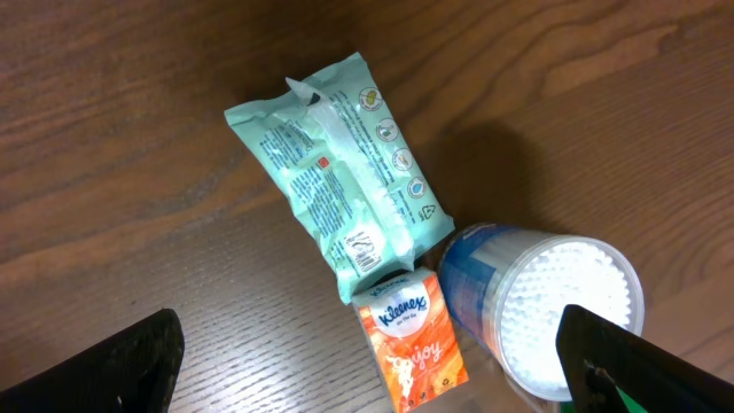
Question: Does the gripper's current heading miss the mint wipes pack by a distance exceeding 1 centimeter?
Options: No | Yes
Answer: Yes

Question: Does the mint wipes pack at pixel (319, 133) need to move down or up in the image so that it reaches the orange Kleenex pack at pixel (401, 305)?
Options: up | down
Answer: down

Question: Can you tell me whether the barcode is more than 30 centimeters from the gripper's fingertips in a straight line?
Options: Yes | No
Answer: No

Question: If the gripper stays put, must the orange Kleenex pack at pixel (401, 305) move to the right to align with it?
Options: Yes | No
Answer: No

